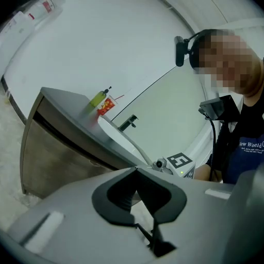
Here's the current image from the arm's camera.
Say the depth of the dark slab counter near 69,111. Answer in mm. Approx. 177 mm.
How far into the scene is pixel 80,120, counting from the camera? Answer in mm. Approx. 204 mm.
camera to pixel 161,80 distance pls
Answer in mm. Approx. 883 mm.
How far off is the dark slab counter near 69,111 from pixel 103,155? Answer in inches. Approx. 6.4 in.
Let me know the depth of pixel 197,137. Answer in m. Approx. 1.535 m.
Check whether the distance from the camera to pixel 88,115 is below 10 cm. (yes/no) No.
